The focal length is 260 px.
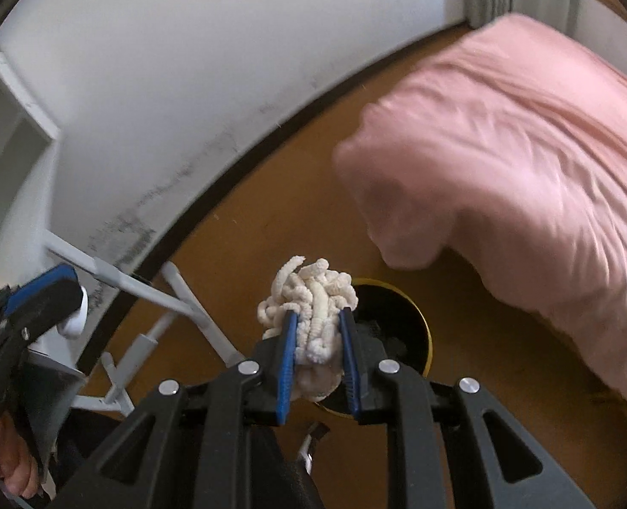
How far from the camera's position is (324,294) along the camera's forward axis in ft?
0.401

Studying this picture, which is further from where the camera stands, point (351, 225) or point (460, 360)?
point (351, 225)

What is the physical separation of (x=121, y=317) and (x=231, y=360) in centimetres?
55.8

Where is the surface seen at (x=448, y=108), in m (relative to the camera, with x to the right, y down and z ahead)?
(0.232, -0.253, 0.358)

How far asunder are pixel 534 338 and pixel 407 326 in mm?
431

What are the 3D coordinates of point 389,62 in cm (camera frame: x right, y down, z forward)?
(42.1, -107.6, 112.6)

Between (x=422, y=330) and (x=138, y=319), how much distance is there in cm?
95.0

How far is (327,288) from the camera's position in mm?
127

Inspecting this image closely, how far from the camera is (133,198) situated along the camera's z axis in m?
0.673

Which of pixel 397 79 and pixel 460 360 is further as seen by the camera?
pixel 397 79

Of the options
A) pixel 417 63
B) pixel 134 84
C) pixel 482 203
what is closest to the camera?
pixel 482 203

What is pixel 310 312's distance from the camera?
114mm

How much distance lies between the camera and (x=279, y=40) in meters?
0.682

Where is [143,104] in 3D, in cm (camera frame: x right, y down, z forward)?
(-47.5, -41.6, 52.3)

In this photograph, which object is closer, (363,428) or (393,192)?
(393,192)

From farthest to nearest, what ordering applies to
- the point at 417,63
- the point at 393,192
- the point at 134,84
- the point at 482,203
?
the point at 417,63
the point at 134,84
the point at 393,192
the point at 482,203

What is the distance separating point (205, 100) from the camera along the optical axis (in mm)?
664

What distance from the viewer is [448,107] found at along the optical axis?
35.9 cm

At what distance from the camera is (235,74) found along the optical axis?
26.50 inches

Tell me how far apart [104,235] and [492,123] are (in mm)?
1051

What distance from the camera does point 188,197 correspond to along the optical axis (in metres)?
0.837

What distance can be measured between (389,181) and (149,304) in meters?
0.910

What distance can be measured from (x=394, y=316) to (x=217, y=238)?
65.1cm
